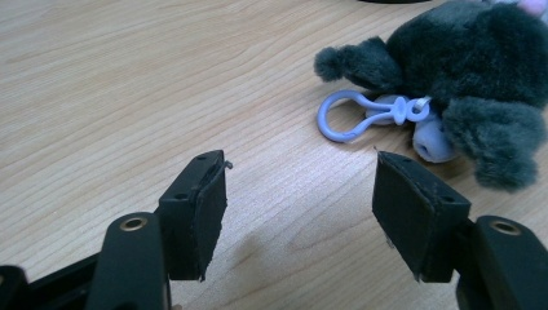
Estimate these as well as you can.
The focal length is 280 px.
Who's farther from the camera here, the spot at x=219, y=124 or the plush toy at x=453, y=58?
spot at x=219, y=124
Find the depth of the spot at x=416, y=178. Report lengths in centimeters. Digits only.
7.5
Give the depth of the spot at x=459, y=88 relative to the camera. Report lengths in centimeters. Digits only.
11.4
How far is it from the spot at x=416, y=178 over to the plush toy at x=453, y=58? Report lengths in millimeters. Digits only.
69
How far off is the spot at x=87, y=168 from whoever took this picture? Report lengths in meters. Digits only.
0.144
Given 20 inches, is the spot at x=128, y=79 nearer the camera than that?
Yep.
